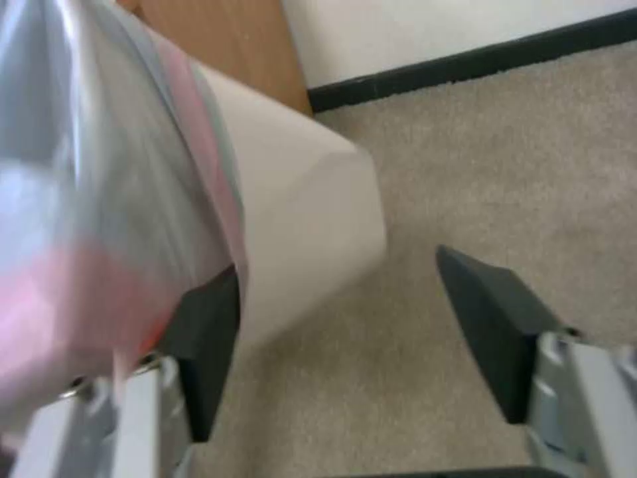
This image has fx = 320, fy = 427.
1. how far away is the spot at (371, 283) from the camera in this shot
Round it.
Roughly 61 centimeters.
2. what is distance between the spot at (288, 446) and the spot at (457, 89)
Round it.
65 centimeters or so.
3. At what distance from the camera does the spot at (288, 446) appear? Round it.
It's roughly 55 centimeters from the lens.
